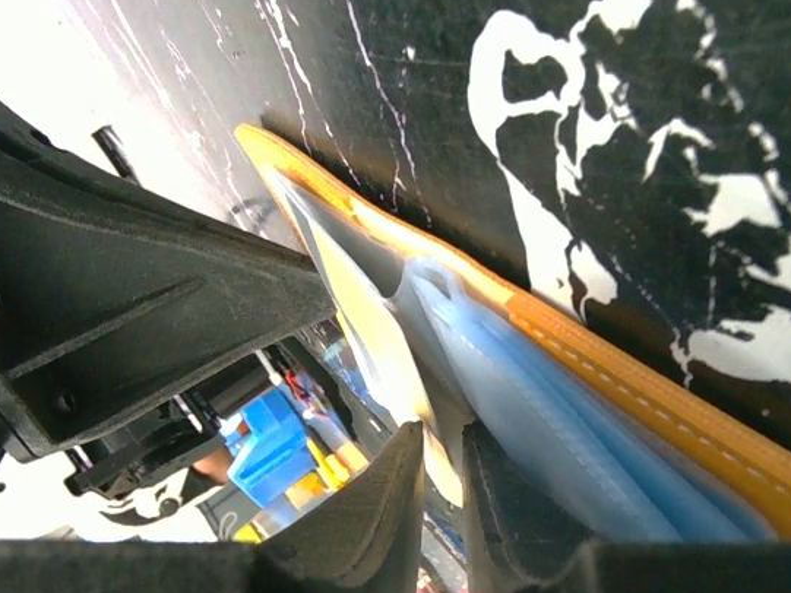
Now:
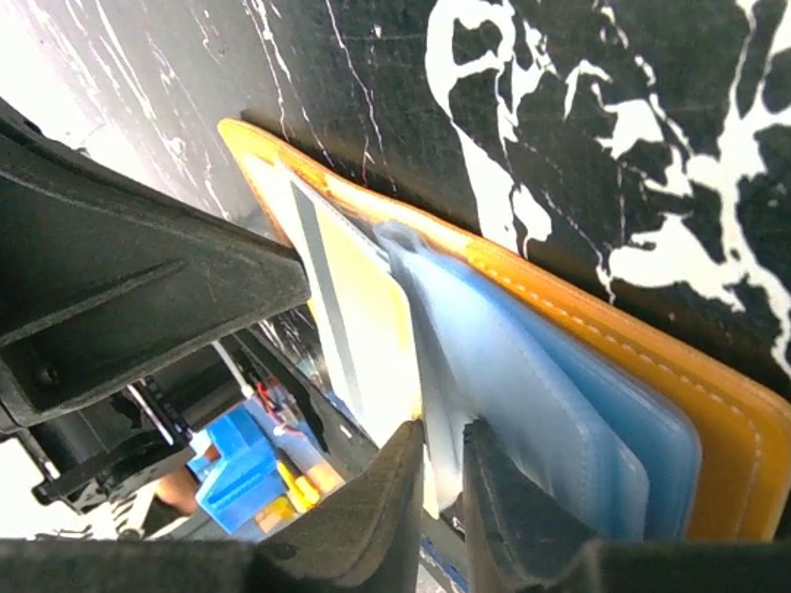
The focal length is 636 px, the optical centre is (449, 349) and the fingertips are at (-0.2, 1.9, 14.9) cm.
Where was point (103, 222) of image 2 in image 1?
[114, 243]
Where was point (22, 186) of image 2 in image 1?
[25, 211]
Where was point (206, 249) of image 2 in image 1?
[225, 266]
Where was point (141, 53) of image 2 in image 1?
[155, 45]
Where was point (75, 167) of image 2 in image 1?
[83, 182]
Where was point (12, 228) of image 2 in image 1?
[18, 254]
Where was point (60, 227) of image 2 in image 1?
[69, 250]
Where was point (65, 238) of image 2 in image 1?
[75, 261]
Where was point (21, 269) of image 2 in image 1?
[30, 296]
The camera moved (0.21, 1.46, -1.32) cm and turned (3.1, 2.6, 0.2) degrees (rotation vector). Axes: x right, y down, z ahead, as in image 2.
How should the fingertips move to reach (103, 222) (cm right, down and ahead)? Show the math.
Same point in image 1: (114, 243)
Lens distortion: small
With the camera's turn undone = (114, 243) rotated by (-3.1, -2.6, -0.2) degrees = (79, 277)
Disparity in y = 277 - 222 = 55 px
Pixels from centre = 277 - 349 = -72 px
Depth = (focal length * move down - pixels from centre * move ahead) / disparity = (636 * 1.46 - (-72) * (-1.32)) / 55 = (928.56 - 95.04) / 55 = 833.52 / 55 = 15.2 cm
Right of the camera = (x - centre x) * depth / focal length = (103 - 449) * 15.2 / 636 = -8.3 cm
Down from the camera = (y - centre y) * depth / focal length = (222 - 349) * 15.2 / 636 = -3.0 cm
Offset = (right, down, depth) - fingertips = (-8.3, -3.0, 15.2) - (-0.2, 1.9, 14.9) = (-8.1, -4.9, 0.3) cm
Between the fingers? no
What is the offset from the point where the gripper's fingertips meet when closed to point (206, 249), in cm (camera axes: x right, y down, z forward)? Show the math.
Same point in image 1: (225, 266)
Lens distortion: small
With the camera's turn undone = (225, 266) rotated by (-3.1, -2.6, -0.2) degrees = (193, 301)
Disparity in y = 301 - 249 = 52 px
Pixels from centre = 301 - 349 = -48 px
Depth = (focal length * move down - pixels from centre * move ahead) / disparity = (636 * 1.46 - (-48) * (-1.32)) / 52 = (928.56 - 63.36) / 52 = 865.2 / 52 = 16.6 cm
Right of the camera = (x - centre x) * depth / focal length = (206 - 449) * 16.6 / 636 = -6.3 cm
Down from the camera = (y - centre y) * depth / focal length = (249 - 349) * 16.6 / 636 = -2.6 cm
Offset = (right, down, depth) - fingertips = (-6.3, -2.6, 16.6) - (-0.2, 1.9, 14.9) = (-6.1, -4.5, 1.7) cm
Between the fingers? no
